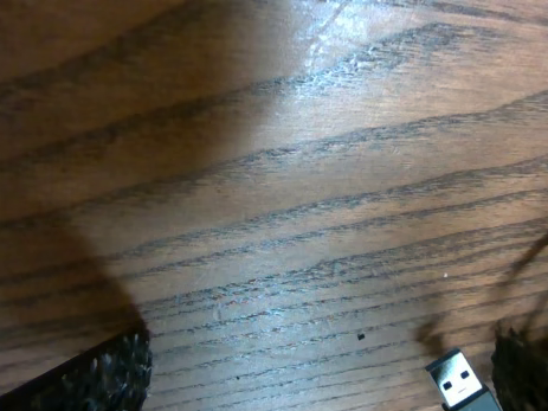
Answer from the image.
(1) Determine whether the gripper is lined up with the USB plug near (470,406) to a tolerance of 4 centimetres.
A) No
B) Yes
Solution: A)
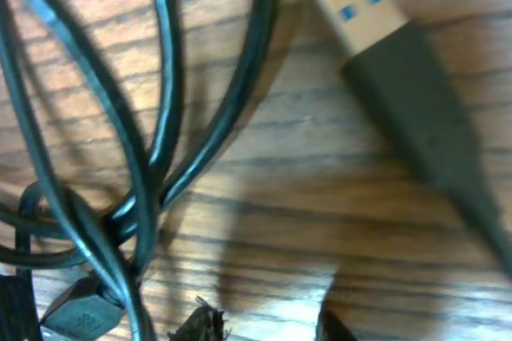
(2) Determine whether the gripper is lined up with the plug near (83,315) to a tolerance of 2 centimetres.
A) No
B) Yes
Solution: A)
